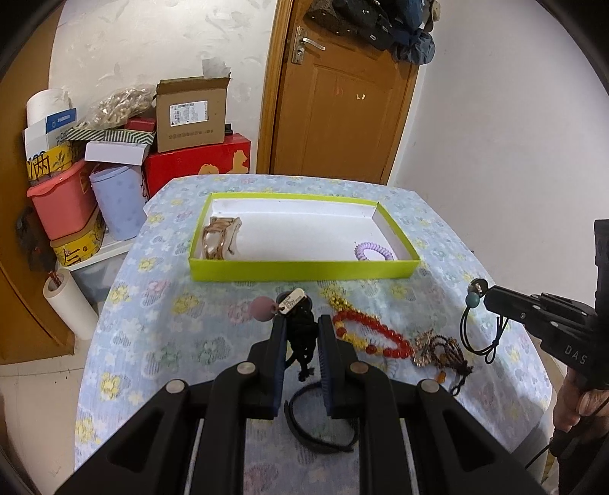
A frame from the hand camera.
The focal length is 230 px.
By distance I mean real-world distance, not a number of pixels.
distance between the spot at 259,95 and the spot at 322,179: 24.7 inches
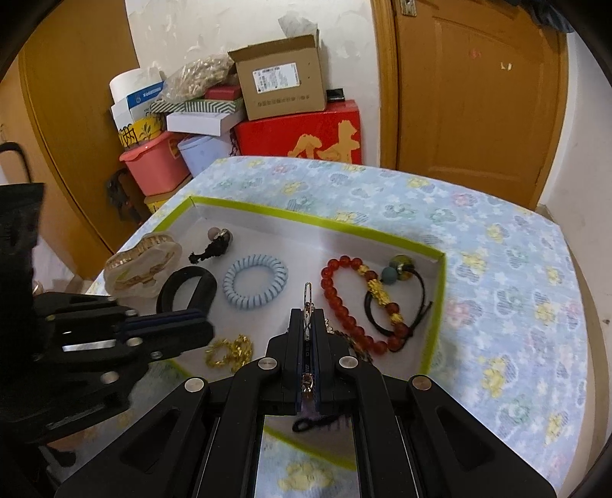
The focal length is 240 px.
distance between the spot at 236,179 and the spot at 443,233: 11.3 inches
